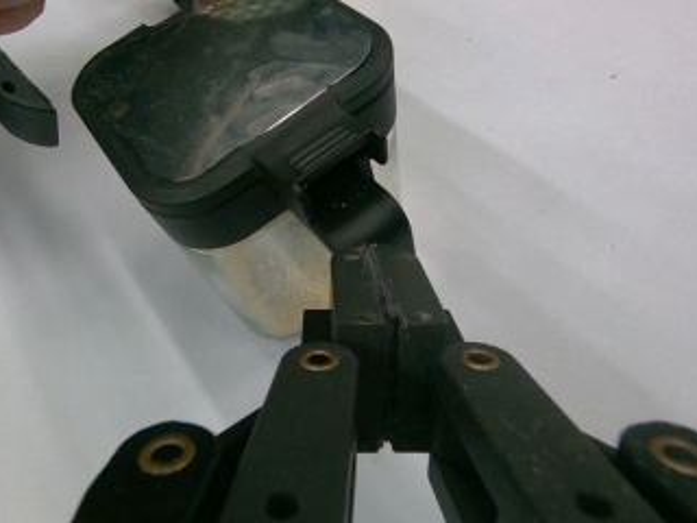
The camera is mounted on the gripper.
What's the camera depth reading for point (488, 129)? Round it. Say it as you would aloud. twenty-one centimetres
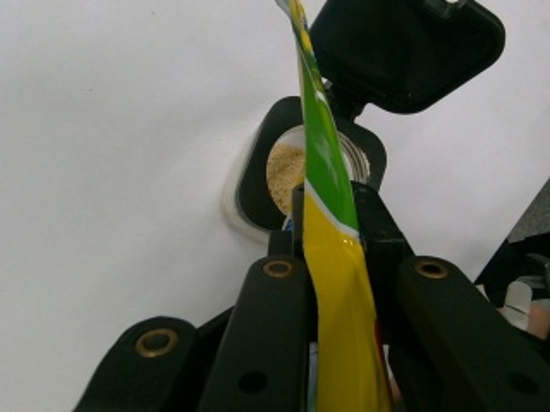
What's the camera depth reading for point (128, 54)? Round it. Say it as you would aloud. twenty-six centimetres
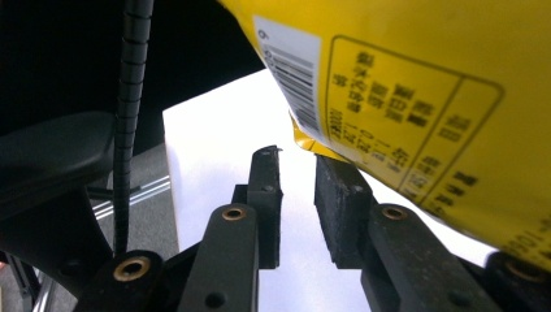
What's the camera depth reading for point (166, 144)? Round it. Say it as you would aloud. thirty-one centimetres
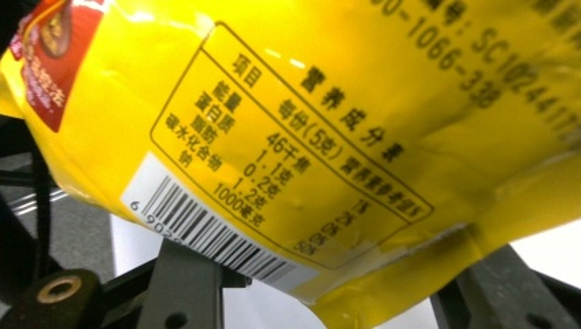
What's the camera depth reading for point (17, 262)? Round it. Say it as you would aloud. twenty-eight centimetres
